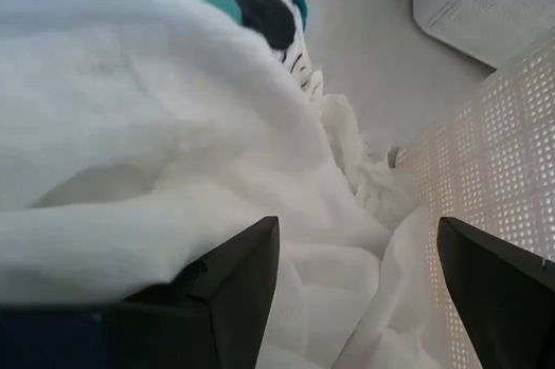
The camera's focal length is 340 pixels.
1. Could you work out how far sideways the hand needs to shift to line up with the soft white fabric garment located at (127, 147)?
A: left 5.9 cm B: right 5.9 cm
A
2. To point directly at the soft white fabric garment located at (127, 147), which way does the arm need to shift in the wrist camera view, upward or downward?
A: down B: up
B
